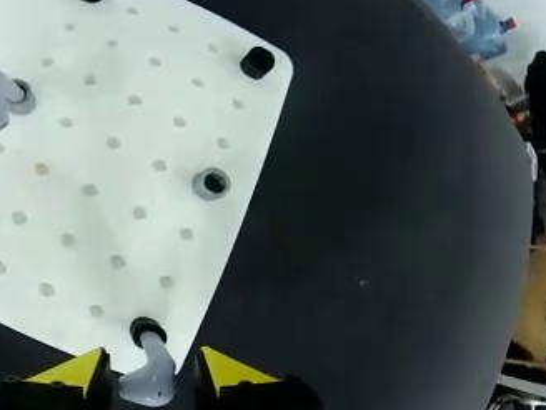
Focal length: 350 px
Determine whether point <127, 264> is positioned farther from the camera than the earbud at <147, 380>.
Yes
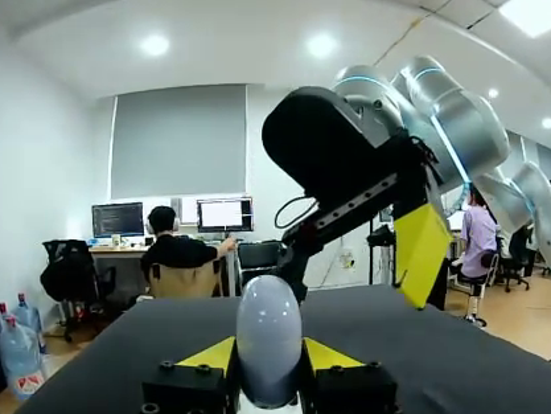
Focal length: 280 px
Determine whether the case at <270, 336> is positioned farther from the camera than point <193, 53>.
No
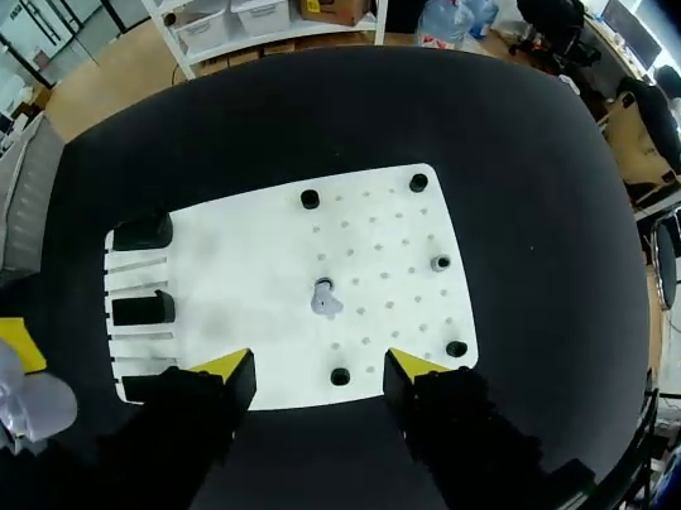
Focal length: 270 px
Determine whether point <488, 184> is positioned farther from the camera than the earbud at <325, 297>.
Yes
